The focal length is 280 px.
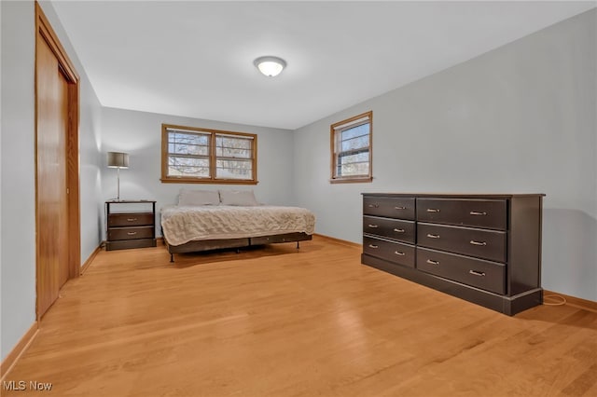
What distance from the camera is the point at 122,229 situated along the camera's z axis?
430 centimetres

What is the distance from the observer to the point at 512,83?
267 centimetres

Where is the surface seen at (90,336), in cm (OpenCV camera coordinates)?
(-125, 83, 171)

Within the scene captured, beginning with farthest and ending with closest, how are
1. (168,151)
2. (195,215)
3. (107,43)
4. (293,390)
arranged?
(168,151) > (195,215) > (107,43) > (293,390)

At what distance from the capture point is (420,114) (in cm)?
356

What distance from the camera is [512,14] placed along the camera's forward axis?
227 centimetres

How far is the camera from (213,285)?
270cm

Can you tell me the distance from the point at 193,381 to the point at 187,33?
2.68 meters

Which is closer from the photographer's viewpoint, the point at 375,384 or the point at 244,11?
the point at 375,384

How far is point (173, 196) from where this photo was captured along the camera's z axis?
207 inches

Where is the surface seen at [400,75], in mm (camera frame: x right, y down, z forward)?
(1249, -1500, 3467)

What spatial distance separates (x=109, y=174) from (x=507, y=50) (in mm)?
5629

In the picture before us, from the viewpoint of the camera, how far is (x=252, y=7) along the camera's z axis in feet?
7.22

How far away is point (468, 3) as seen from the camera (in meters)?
2.13

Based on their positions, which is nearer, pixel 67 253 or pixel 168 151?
pixel 67 253

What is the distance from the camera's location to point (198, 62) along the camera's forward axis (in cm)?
311

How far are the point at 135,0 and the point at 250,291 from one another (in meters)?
2.47

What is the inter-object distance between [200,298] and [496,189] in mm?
2927

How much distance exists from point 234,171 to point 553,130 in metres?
4.93

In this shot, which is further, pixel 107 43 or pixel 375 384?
pixel 107 43

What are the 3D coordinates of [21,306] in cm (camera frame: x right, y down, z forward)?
(-151, 59, 154)

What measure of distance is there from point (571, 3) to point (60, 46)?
399 centimetres

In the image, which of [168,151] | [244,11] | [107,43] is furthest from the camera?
[168,151]
